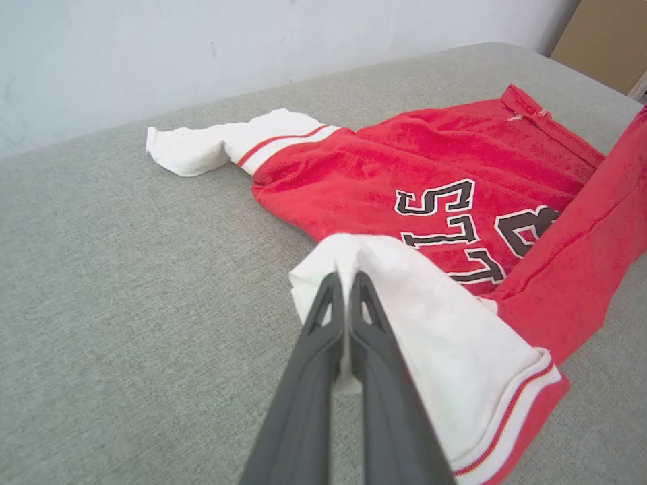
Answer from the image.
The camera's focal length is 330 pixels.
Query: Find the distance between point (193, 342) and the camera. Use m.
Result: 0.178 metres
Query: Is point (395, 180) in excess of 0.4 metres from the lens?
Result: no
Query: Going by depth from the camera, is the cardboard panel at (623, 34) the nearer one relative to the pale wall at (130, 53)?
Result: no
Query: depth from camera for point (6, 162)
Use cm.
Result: 27.7 centimetres
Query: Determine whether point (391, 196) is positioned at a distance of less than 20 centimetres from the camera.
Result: no
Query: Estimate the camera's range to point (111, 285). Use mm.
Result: 199 millimetres
